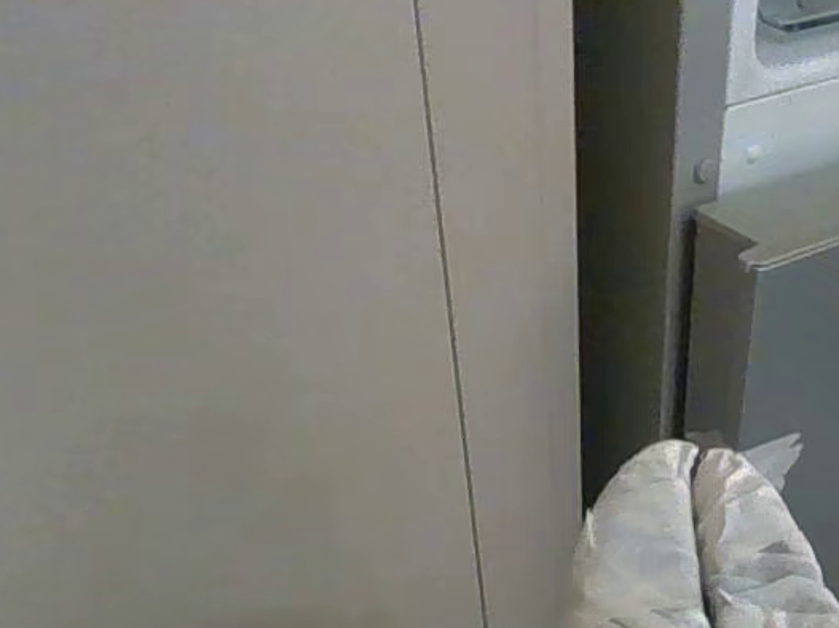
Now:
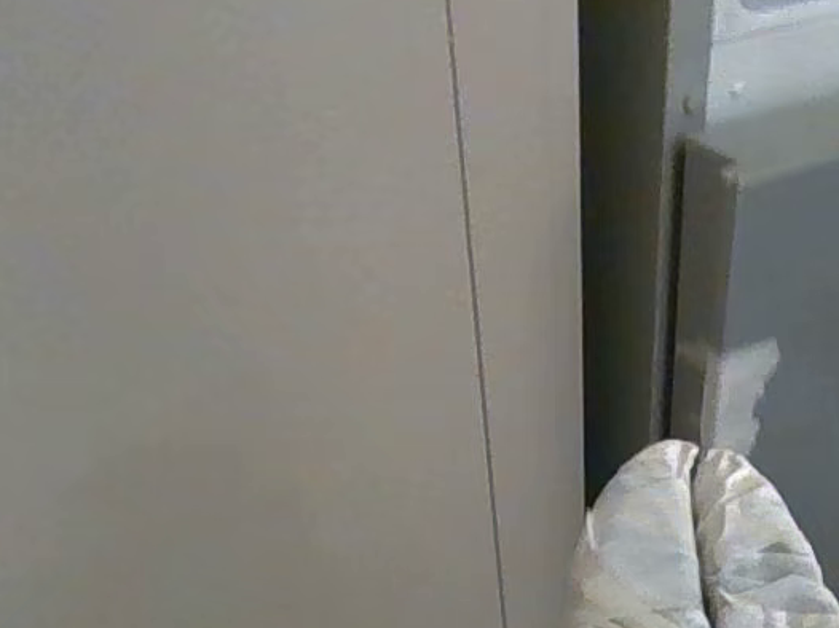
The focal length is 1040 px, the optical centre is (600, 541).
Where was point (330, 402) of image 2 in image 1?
[294, 512]
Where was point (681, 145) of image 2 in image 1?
[692, 220]
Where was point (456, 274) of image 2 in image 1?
[436, 367]
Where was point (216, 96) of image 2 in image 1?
[145, 187]
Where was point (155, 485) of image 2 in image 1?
[92, 615]
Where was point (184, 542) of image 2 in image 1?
out of view
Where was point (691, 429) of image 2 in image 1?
hidden
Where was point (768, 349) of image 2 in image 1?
[786, 438]
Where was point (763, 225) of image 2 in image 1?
[783, 308]
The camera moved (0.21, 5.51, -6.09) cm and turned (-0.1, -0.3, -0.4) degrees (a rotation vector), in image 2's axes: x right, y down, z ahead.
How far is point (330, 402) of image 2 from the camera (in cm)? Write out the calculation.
In image 1: (294, 512)
Lens distortion: small
Without the rotation = (294, 512) rotated by (0.1, 0.3, 0.4) degrees = (300, 508)
Shift in y = 508 - 402 = 106 px
Pixels from centre = 508 - 541 = -33 px
Depth = (focal length * move down - pixels from centre * move ahead) / shift = (1040 * 5.51 - (-33) * (-6.09)) / 106 = (5730.4 - 200.97) / 106 = 5529.43 / 106 = 52.2 cm
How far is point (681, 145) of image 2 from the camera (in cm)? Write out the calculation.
In image 1: (692, 220)
Lens distortion: small
Without the rotation = (692, 220) rotated by (0.1, 0.3, 0.4) degrees = (700, 219)
Shift in y = 219 - 145 = 74 px
Pixels from centre = 219 - 541 = -322 px
Depth = (focal length * move down - pixels from centre * move ahead) / shift = (1040 * 5.51 - (-322) * (-6.09)) / 74 = (5730.4 - 1960.98) / 74 = 3769.42 / 74 = 50.9 cm
